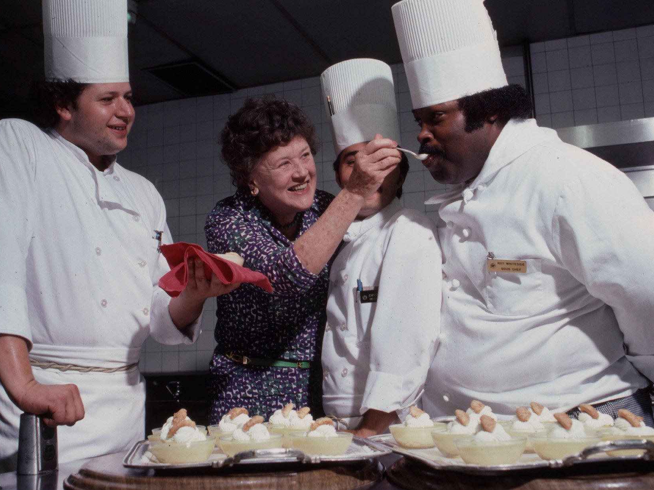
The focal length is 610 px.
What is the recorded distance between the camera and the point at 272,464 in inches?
35.4

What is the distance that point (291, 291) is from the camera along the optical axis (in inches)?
60.5

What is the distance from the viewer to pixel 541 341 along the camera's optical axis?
4.15 feet

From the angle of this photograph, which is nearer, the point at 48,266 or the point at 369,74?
the point at 48,266

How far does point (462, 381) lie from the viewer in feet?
4.41

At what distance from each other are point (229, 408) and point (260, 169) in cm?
70

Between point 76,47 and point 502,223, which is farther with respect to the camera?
point 76,47

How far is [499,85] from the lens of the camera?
151 centimetres

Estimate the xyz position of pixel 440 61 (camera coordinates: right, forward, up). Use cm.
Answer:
(28, 150, 45)

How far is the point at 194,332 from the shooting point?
164cm

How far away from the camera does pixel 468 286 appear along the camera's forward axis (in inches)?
54.9

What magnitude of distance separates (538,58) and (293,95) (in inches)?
60.2

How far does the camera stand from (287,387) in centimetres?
170

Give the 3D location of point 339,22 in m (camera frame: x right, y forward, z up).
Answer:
(0.07, 3.20, 1.18)

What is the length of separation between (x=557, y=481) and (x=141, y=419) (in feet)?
3.62

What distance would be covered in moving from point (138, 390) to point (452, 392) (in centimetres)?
79

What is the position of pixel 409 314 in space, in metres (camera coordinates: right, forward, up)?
(0.19, 1.37, -0.16)

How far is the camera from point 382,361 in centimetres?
136

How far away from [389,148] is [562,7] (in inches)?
86.5

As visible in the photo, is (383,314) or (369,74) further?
(369,74)

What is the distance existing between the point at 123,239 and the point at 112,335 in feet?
0.85

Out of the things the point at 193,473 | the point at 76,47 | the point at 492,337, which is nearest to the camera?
the point at 193,473

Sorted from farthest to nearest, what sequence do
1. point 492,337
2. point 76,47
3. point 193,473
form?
point 76,47 > point 492,337 > point 193,473
